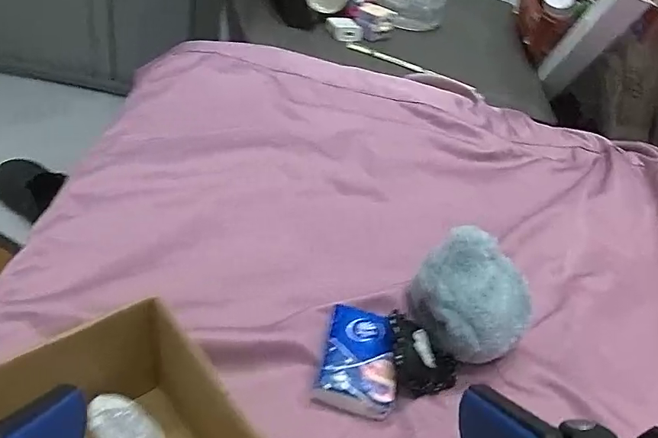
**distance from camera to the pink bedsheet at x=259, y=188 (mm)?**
Approximately 492 mm

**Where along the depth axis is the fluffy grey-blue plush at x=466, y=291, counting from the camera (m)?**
Approximately 0.36 m

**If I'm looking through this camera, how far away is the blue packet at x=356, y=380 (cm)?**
Approximately 36 cm

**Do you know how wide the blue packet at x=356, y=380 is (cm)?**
Approximately 5 cm

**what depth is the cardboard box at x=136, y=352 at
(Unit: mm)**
Approximately 327 mm

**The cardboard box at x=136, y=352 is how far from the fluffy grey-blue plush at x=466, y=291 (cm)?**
Approximately 21 cm

